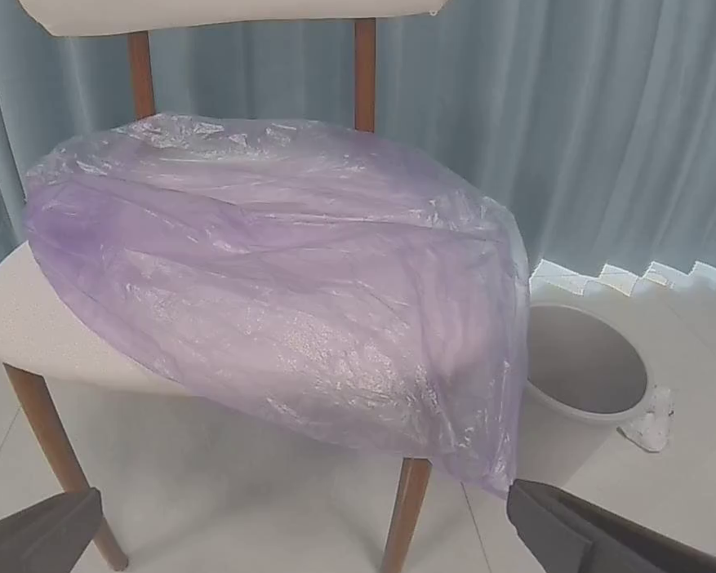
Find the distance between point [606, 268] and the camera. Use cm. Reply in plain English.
The distance between the lens and point [606, 268] is 118.6 cm.
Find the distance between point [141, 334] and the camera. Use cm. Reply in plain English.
The distance between the lens and point [141, 334] is 21.4 cm.
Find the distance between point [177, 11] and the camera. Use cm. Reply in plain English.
The distance between the lens and point [177, 11] is 39.6 cm.
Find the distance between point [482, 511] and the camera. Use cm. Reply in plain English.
The distance between the lens and point [482, 511] is 60.7 cm.
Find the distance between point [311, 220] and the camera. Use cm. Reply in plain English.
The distance between the lens and point [311, 220] is 31.9 cm.
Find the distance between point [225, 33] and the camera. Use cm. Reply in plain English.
The distance between the lens and point [225, 33] is 66.3 cm.
